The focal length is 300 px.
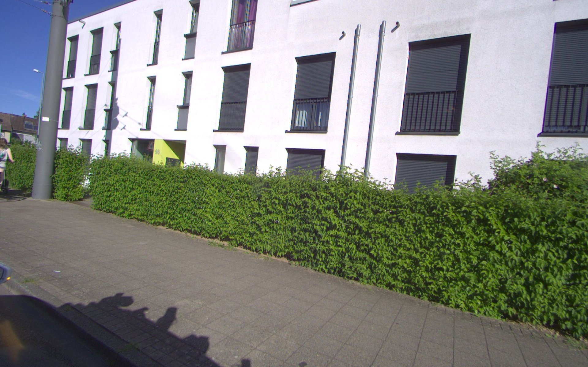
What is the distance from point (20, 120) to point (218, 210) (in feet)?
244

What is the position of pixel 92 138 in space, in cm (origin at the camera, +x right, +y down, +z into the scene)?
(-1058, -269, 1579)

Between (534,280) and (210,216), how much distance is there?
5589 millimetres

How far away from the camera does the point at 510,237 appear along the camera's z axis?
375 centimetres

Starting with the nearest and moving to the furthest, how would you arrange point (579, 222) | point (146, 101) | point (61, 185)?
1. point (579, 222)
2. point (61, 185)
3. point (146, 101)

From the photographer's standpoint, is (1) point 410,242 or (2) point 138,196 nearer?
(1) point 410,242

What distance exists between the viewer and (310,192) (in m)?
5.26

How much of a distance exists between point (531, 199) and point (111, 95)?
17711 millimetres

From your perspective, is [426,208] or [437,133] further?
[437,133]

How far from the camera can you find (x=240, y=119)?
36.3 ft

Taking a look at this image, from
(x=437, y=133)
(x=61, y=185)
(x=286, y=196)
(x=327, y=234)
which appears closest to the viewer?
(x=327, y=234)

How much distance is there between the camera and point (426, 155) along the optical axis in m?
7.80

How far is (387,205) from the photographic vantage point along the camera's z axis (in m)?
4.56

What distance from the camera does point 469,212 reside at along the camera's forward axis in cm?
398

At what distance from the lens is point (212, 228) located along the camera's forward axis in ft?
21.9

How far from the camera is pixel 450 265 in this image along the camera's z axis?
13.2 feet

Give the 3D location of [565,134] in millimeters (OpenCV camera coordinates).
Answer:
(5577, -1135, 6237)

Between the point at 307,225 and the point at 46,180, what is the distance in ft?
31.1

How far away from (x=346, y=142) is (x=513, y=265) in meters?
5.47

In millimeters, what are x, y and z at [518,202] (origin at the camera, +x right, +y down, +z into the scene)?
(2776, 124, 3763)

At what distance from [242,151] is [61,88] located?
6191 millimetres

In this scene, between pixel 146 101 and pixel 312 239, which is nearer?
pixel 312 239

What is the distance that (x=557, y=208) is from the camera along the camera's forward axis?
3.73 metres
